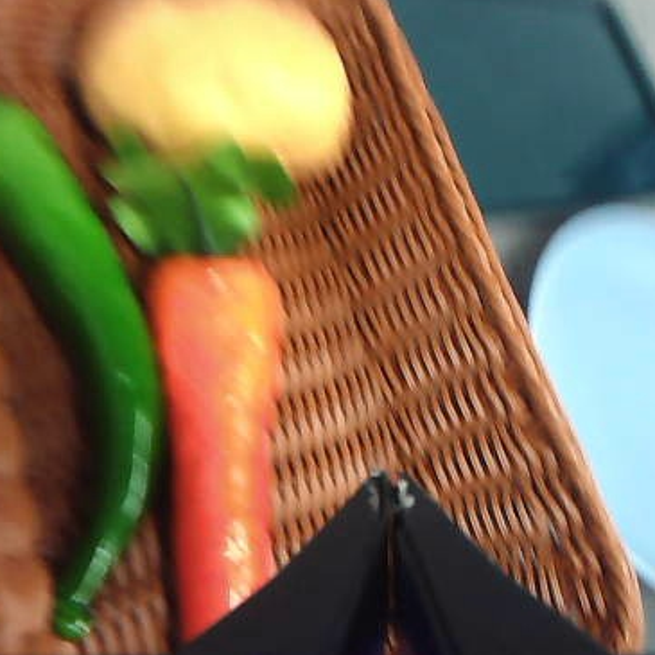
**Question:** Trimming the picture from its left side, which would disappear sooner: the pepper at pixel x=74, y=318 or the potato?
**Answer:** the pepper

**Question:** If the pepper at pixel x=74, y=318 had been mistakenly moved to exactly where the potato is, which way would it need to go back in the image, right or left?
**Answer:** left

